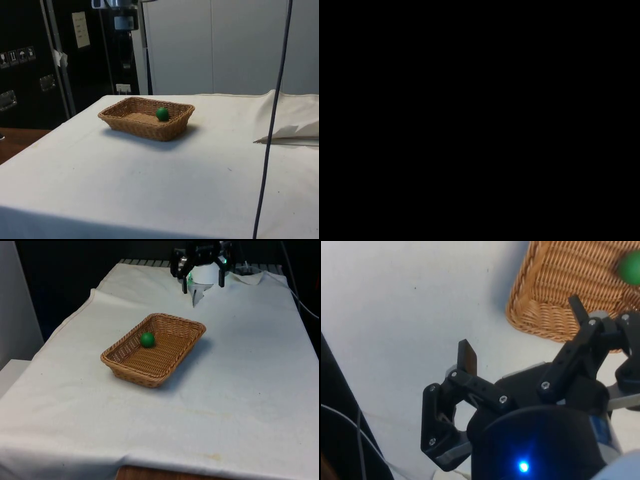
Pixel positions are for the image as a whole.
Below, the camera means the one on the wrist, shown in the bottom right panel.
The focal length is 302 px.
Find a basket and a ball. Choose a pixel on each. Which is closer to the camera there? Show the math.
Basket: pixel (560, 290), depth ~ 43.9 cm
Ball: pixel (631, 264), depth ~ 38.1 cm
Compare the depths: 38.1 < 43.9
Closer: ball
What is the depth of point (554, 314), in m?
0.450
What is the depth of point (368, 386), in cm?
61.4
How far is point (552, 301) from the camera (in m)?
0.451
